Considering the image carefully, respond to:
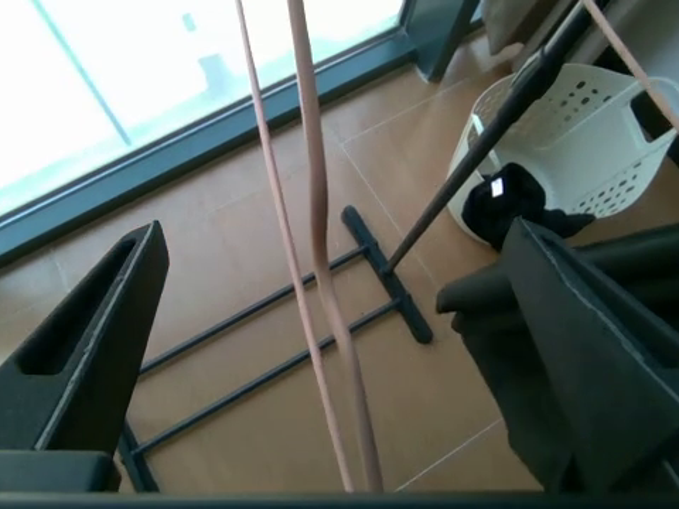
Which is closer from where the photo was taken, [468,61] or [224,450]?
[224,450]

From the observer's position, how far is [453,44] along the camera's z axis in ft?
4.386

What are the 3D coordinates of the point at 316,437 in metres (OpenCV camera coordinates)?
(-0.056, 0.434, 1.092)

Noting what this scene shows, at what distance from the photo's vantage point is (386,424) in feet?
3.646

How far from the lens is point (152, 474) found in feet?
3.393

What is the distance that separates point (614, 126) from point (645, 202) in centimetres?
34.2

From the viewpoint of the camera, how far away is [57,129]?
1115mm

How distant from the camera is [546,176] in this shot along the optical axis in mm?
1316

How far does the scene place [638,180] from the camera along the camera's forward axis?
1034mm

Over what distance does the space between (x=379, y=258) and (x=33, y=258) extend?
932mm

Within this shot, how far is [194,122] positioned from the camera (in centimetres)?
130.1

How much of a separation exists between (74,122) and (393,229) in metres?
0.880

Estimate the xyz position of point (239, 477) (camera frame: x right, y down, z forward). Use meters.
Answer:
(-0.232, 0.517, 1.052)

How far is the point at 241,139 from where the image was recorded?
131.0 centimetres

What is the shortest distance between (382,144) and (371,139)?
0.124 feet

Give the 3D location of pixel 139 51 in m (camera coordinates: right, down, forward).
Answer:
(-0.470, -0.478, 1.049)

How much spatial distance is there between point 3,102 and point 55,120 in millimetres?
131

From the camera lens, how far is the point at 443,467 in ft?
3.573

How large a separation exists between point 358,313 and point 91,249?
2.418ft

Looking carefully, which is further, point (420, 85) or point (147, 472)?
point (420, 85)
